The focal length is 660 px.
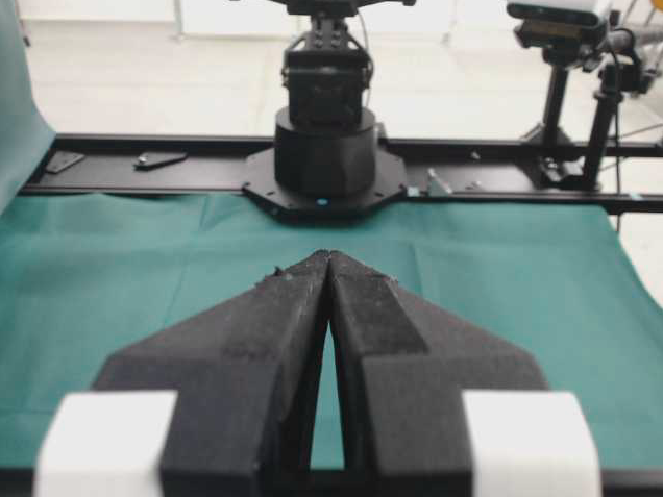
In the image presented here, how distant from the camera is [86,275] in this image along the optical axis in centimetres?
56.3

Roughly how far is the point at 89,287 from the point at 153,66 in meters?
2.753

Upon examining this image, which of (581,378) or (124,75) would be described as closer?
(581,378)

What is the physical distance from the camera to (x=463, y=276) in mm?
600

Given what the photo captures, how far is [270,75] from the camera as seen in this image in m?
3.028

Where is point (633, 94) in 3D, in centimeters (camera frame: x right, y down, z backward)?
(36.1, -18.4, -79.4)

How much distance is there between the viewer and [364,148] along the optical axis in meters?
0.673

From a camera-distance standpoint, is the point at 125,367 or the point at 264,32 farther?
the point at 264,32

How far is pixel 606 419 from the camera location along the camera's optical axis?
1.581ft

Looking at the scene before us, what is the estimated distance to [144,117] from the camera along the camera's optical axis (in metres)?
2.585

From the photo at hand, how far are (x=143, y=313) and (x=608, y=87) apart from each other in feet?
1.902

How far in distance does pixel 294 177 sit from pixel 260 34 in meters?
3.011

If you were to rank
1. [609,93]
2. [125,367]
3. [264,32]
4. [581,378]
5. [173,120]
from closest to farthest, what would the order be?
1. [125,367]
2. [581,378]
3. [609,93]
4. [173,120]
5. [264,32]

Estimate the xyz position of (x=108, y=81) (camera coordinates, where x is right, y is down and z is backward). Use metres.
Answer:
(-0.983, -0.737, -2.902)

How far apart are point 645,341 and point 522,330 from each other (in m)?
0.106

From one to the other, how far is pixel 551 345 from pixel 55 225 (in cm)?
45.8

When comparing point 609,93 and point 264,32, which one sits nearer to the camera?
point 609,93

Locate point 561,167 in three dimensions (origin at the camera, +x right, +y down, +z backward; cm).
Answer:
(27.9, -9.9, -80.9)

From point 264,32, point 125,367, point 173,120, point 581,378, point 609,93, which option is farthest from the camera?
point 264,32

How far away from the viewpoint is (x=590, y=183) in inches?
30.79

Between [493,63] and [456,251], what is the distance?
113.71 inches

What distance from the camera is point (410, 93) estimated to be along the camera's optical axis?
2.916 metres

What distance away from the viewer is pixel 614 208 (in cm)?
74.8
